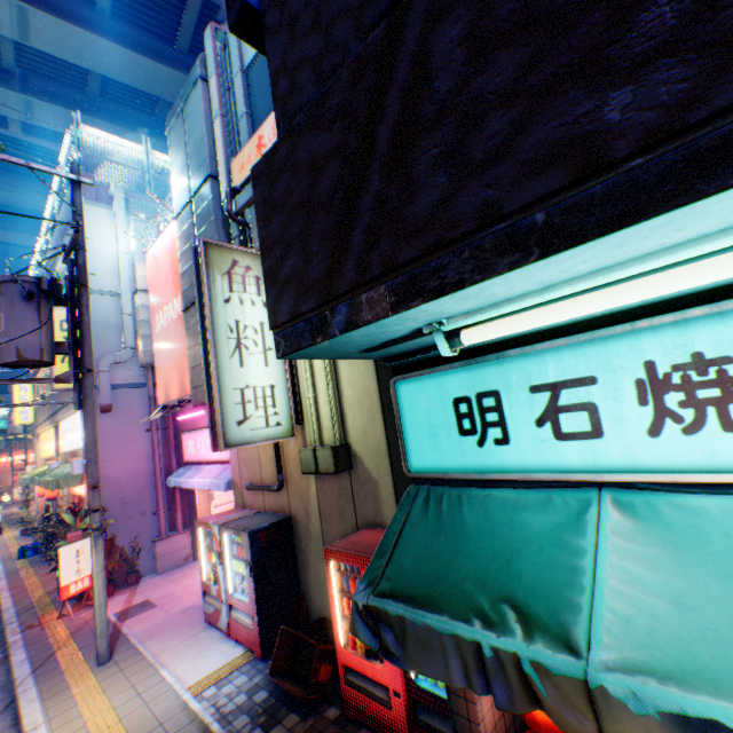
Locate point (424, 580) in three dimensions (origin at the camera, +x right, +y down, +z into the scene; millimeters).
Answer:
(340, 1257, 2156)

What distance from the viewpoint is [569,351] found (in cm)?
200

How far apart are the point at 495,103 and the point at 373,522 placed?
5.48 metres

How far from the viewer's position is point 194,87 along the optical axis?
877 cm

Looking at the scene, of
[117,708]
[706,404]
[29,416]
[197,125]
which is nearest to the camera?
[706,404]

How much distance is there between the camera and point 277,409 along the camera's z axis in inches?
248

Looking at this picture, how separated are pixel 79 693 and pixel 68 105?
91.2 feet

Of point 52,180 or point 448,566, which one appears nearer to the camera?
point 448,566

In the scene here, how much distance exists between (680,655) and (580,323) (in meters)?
1.47

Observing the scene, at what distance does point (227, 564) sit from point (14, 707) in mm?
3895

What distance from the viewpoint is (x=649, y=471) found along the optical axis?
5.81 feet

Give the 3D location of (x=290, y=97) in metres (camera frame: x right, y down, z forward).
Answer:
(-0.46, -1.64, 2.23)

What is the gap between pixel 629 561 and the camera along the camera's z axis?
1606mm

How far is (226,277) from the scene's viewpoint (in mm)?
6078

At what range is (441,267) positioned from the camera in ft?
4.63

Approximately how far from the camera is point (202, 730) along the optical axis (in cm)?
484

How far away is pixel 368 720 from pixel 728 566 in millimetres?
4808

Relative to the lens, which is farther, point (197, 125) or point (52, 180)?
point (52, 180)

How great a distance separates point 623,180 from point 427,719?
202 inches

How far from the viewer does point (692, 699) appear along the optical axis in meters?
1.17

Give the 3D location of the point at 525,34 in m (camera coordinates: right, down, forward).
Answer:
(0.50, -1.05, 1.17)

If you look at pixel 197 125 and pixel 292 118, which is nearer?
pixel 292 118

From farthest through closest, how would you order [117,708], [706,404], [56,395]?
1. [56,395]
2. [117,708]
3. [706,404]
